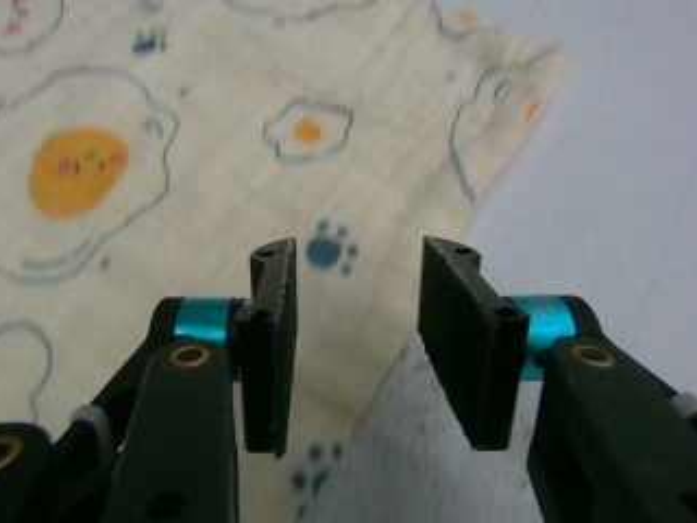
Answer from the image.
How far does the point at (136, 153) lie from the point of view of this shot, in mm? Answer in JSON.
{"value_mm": 154}

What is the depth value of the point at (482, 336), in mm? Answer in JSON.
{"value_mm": 74}

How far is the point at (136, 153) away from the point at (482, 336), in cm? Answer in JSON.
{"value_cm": 13}

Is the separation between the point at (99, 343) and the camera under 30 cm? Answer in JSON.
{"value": true}

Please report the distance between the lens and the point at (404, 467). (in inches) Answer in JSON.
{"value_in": 4}

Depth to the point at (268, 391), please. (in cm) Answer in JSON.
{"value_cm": 7}

